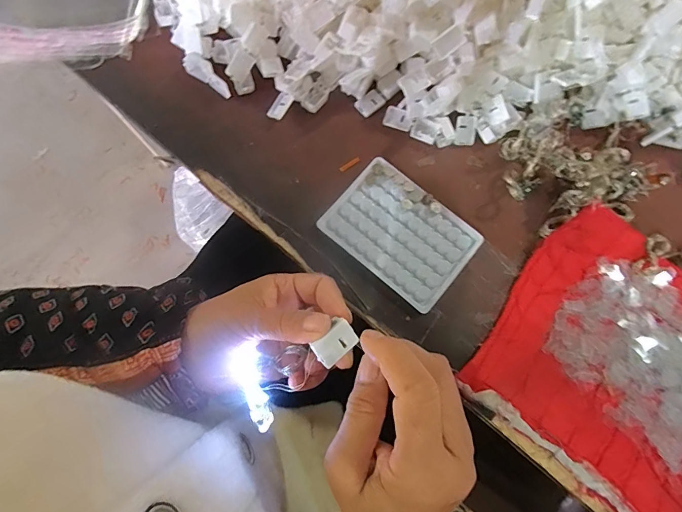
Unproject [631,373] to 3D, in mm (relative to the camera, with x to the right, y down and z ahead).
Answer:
(252, 102, 335)

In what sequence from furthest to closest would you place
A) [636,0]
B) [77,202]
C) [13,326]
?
[77,202] → [636,0] → [13,326]

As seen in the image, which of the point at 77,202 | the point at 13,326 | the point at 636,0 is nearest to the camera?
the point at 13,326

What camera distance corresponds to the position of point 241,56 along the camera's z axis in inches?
14.82

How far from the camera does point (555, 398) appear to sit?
33.6 cm

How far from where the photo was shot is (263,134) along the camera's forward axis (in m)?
0.390

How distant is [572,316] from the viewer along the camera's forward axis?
349 millimetres

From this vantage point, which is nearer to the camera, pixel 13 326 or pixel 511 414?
pixel 13 326

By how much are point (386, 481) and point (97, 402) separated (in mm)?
172

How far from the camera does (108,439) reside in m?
0.208

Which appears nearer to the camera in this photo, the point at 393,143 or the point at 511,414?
the point at 511,414

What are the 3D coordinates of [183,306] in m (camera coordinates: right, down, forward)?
(-0.108, 0.035, 0.266)

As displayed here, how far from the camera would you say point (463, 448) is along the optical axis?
0.190 meters

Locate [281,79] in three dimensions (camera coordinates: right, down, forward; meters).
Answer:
(-0.058, -0.173, 0.377)

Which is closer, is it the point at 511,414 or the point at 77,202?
the point at 511,414

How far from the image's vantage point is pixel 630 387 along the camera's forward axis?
1.097 ft

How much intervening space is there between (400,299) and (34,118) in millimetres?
1410

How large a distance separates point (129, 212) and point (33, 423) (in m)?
1.059

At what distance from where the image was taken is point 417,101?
37.3 cm

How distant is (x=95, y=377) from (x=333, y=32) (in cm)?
34.1

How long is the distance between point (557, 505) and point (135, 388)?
1118 mm

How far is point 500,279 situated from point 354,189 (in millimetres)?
162

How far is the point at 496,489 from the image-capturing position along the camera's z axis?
91.6 cm
